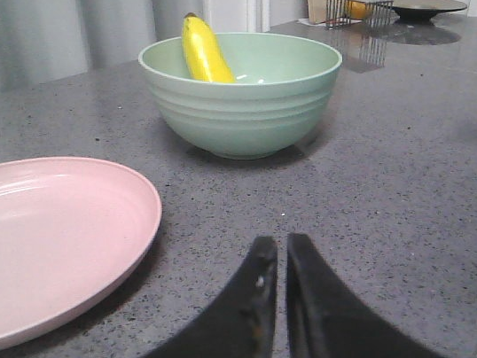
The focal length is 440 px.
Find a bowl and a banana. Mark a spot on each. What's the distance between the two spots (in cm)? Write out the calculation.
Bowl: at (249, 118), depth ≈ 36.5 cm
Banana: at (206, 63), depth ≈ 45.5 cm
Difference across the image ≈ 8.4 cm
Depth difference = 45.5 - 36.5 = 9.0 cm
Straight-line distance = √(difference across the image² + depth difference²) = √(8.4² + 9.0²) = 12.3 cm
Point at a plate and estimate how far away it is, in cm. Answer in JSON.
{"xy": [78, 218], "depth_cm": 33.4}
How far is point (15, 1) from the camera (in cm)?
61.1
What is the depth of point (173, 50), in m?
0.473
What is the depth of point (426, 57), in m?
0.832
